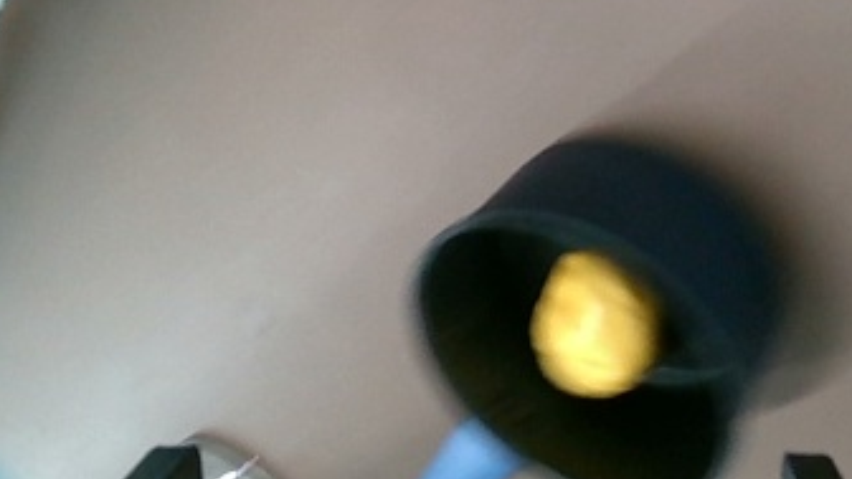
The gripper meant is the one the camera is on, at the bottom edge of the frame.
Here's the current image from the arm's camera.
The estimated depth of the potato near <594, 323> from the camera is 0.458 m.
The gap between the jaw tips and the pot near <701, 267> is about 0.262 m.
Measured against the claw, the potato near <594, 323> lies right.
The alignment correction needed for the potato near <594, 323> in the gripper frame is 0.026 m right and 0.070 m down.
